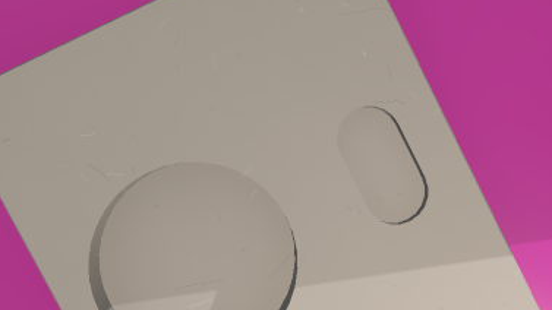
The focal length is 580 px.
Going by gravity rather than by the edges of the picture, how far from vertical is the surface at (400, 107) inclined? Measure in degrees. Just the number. 89
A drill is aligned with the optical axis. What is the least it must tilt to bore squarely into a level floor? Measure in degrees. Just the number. 2
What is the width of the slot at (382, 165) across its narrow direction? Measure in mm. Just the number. 17
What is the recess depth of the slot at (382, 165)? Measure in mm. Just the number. 3
